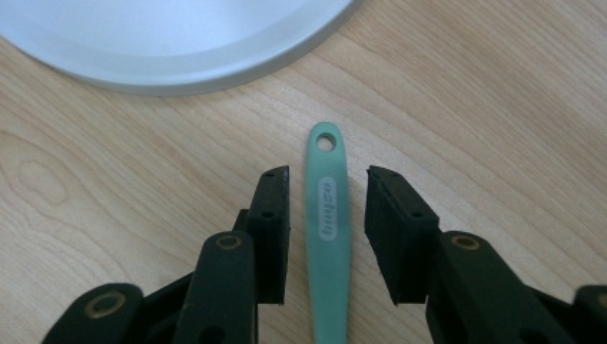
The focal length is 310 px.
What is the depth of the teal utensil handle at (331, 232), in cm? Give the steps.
Real span ≈ 1.7 cm
Opposite edges: (307, 234), (350, 232)
Span in pixels = √((350 - 307)² + (234 - 232)²) = 43 px
Depth = focal length · real span / span in pixels = 310 · 1.7 / 43 = 12.3 cm
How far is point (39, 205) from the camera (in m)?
0.129
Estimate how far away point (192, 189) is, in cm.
13.0
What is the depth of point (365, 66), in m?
0.132
